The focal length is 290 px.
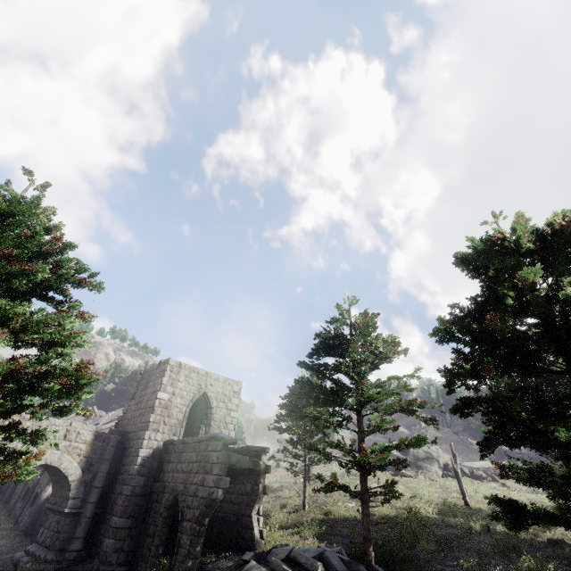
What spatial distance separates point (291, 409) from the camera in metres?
12.5

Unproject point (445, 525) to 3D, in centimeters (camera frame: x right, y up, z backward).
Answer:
(905, -1353, -1612)

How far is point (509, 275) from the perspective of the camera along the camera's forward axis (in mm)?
6277

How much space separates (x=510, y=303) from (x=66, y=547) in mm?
20737

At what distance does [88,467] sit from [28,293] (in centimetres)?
1418

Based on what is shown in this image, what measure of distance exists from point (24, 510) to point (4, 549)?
552 centimetres

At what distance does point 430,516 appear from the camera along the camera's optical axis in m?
18.1

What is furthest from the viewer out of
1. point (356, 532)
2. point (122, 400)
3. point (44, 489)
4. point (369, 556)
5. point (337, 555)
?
point (122, 400)

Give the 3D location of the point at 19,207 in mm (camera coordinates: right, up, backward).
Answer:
(-4693, 1376, -5031)

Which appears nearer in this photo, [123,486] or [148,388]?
[123,486]

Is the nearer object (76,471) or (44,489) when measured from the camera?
(76,471)

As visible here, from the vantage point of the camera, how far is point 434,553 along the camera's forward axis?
474 inches

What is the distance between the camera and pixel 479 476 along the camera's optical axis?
36500 mm

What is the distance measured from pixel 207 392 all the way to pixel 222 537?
7579 mm

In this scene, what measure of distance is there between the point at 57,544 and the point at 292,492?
688 inches

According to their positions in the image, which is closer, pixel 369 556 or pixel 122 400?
pixel 369 556

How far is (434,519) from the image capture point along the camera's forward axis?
16797 millimetres

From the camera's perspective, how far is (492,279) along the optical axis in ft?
20.7

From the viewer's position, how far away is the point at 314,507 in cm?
1953

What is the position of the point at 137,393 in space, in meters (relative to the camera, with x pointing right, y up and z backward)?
(-9.92, -7.22, -19.17)

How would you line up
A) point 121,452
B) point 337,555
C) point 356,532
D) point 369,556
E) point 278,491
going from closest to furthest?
point 337,555 < point 369,556 < point 356,532 < point 121,452 < point 278,491

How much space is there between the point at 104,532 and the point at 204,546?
4920mm

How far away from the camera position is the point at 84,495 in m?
14.8
